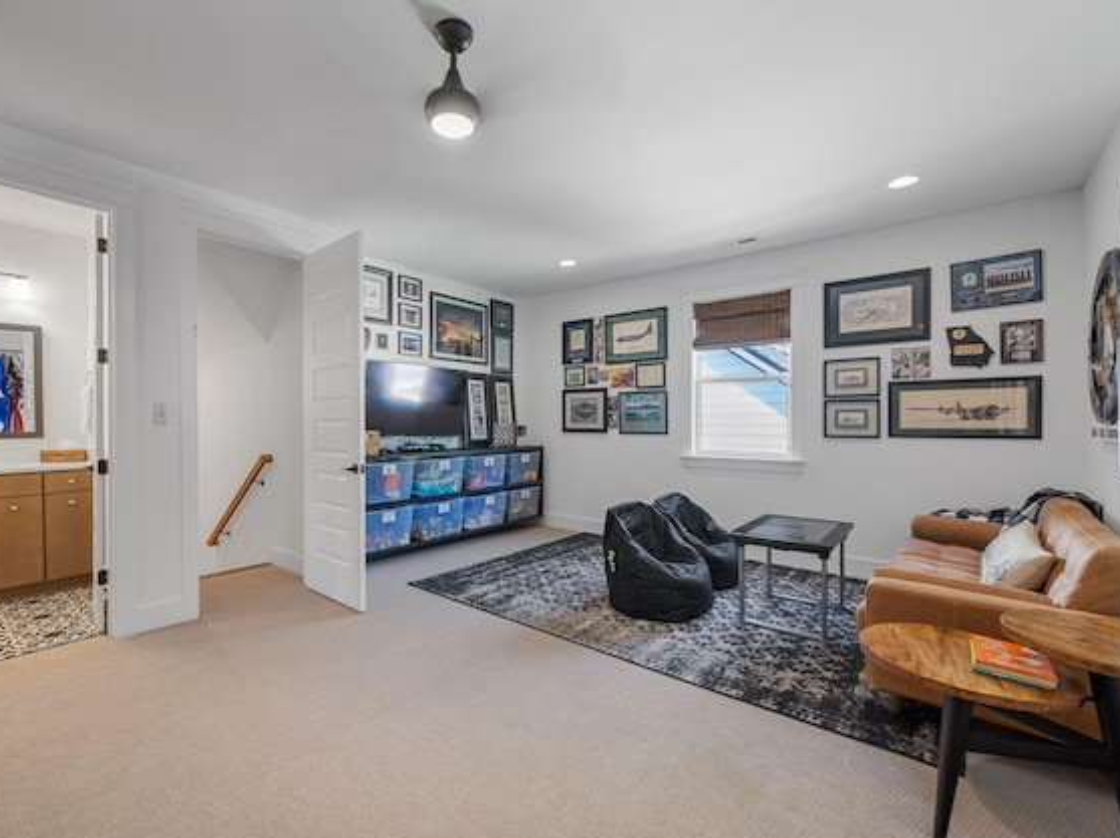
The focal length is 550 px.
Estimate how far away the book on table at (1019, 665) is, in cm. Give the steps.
Opposite edges: (970, 653), (1058, 675)
Physical size ≈ 25.9 cm
Apparent size = √((1058 - 970)² + (675 - 653)²) = 91 px
Depth = focal length · physical size / apparent size = 550 · 25.9 / 91 = 156.5 cm
